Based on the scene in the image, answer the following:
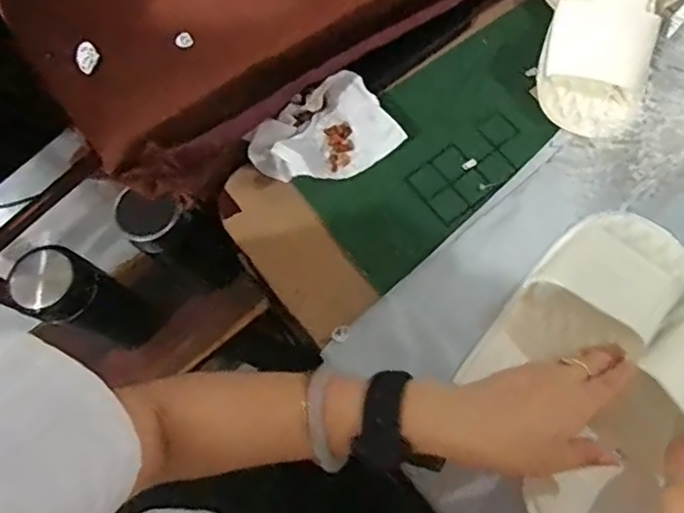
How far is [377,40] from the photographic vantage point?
0.489 metres

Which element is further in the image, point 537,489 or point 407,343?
point 407,343

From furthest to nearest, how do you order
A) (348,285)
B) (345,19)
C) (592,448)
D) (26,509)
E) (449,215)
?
(348,285)
(449,215)
(345,19)
(592,448)
(26,509)

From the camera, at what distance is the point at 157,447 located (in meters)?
0.390

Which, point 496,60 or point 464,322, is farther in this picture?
point 496,60

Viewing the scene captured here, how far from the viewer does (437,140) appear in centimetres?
52.8

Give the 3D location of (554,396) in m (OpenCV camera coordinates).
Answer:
(0.137, 0.087, 0.373)

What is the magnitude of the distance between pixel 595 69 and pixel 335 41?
24.5cm

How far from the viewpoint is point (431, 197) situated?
51.4cm

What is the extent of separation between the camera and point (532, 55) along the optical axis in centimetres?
55.1

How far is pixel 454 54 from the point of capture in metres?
0.556

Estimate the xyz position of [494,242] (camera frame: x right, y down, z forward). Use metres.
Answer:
(0.132, -0.014, 0.492)

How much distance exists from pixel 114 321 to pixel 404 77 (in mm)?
418

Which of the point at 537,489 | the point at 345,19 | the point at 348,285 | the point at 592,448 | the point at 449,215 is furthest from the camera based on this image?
the point at 348,285

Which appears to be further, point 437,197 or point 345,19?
point 437,197

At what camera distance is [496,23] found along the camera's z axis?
1.859 ft

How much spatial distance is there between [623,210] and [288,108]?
31.0cm

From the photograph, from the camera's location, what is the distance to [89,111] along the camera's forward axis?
45.8cm

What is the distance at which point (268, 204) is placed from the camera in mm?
533

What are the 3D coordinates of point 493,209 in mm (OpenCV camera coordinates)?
(135, -43, 500)

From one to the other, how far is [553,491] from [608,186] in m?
0.257

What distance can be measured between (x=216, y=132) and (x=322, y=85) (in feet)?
0.400

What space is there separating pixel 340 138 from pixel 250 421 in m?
0.259
